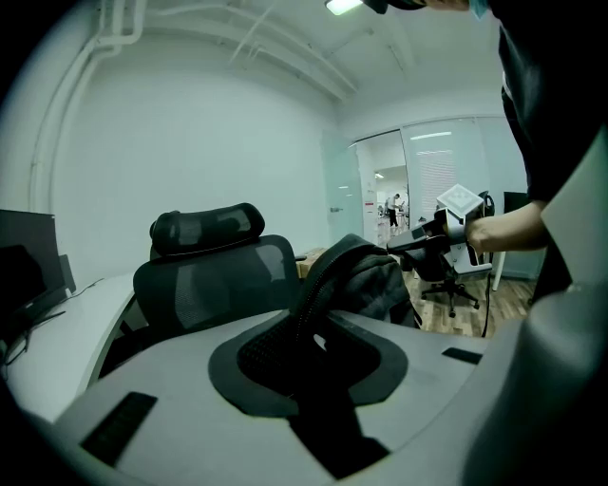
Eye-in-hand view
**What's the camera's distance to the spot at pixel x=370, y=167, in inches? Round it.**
129 inches

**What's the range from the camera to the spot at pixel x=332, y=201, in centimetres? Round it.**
249 centimetres

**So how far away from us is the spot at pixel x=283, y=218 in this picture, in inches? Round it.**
73 inches

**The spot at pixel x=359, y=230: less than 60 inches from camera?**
No

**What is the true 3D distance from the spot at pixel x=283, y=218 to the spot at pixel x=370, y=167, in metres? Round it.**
2.92 metres

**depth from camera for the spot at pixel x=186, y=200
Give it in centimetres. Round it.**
104 centimetres

